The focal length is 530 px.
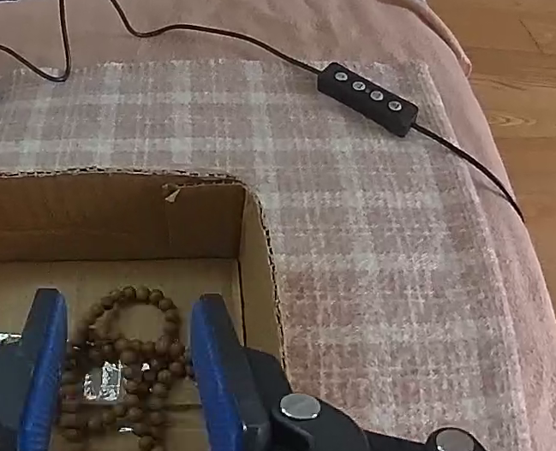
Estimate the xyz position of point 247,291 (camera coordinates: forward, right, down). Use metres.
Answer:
(0.244, -0.014, 0.030)

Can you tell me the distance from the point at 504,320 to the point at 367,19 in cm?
26.0

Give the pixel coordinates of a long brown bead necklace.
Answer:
[126, 394]

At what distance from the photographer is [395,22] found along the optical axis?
40.8 centimetres

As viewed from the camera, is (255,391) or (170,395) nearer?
(255,391)

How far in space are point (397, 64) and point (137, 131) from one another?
19.5 cm

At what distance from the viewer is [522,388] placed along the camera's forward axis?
0.242 meters

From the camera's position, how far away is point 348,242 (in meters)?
0.283

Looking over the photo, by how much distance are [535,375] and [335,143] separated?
0.596ft

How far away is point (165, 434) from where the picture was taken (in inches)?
8.43

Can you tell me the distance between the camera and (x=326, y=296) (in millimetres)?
264

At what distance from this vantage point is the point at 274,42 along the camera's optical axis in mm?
375

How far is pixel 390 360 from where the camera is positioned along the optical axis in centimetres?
24.7

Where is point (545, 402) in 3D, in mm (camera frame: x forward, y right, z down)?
(244, 148, 94)

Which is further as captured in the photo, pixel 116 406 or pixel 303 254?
pixel 303 254

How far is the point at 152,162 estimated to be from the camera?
0.304 metres

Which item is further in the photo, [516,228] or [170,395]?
[516,228]
